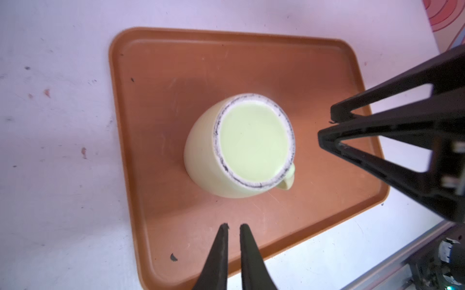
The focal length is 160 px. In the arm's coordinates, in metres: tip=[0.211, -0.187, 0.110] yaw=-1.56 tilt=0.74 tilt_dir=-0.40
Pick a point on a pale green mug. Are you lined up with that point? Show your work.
Pale green mug: at (239, 149)
Spot straight below the gripper: (204, 206)
Error right in the picture ≈ 0.001 m
Error up in the picture ≈ 0.046 m
Picture right, in the arm's axes = (cos(yaw), sin(yaw)) = (cos(-1.56), sin(-1.56)) = (0.011, -1.000)
Picture up, in the arm's axes = (-sin(yaw), cos(yaw)) = (1.000, 0.011)
Move = error right × picture right + error up × picture up = 0.001 × (0.011, -1.000) + 0.046 × (1.000, 0.011) = (0.046, 0.000) m
Target = tip + move = (0.211, -0.187) + (0.046, 0.000) = (0.257, -0.187) m
Length of the move = √(0.046² + 0.000²) = 0.046 m
Lined up (within 0.02 m)? 0.046 ≥ 0.02, so no
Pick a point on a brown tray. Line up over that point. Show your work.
Brown tray: at (176, 70)
Spot straight below the gripper: (204, 206)
Error right in the picture ≈ -0.038 m
Error up in the picture ≈ 0.148 m
Picture right, in the arm's axes = (cos(yaw), sin(yaw)) = (cos(-1.56), sin(-1.56)) = (0.011, -1.000)
Picture up, in the arm's axes = (-sin(yaw), cos(yaw)) = (1.000, 0.011)
Move = error right × picture right + error up × picture up = -0.038 × (0.011, -1.000) + 0.148 × (1.000, 0.011) = (0.148, 0.040) m
Target = tip + move = (0.211, -0.187) + (0.148, 0.040) = (0.359, -0.147) m
Length of the move = √(0.148² + 0.040²) = 0.153 m
Lined up before the move (within 0.02 m)? 0.153 ≥ 0.02, so no
